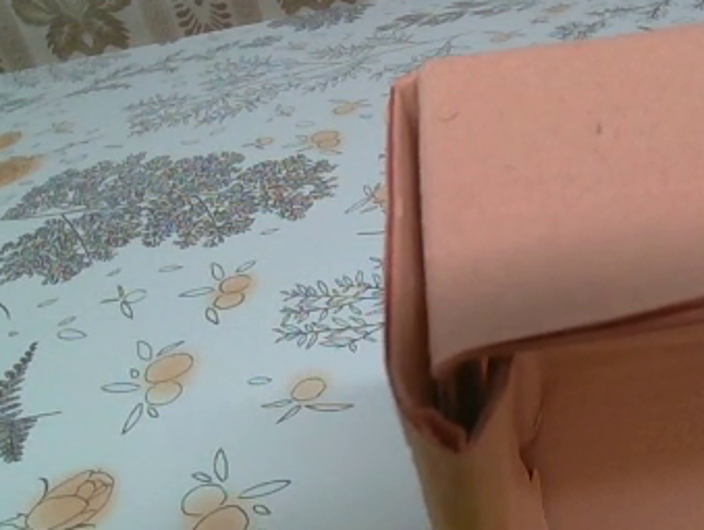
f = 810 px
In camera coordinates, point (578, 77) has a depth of 6.9 centimeters.
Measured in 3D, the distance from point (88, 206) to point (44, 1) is 24.5 centimeters.
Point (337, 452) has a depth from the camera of 18.3 centimeters.
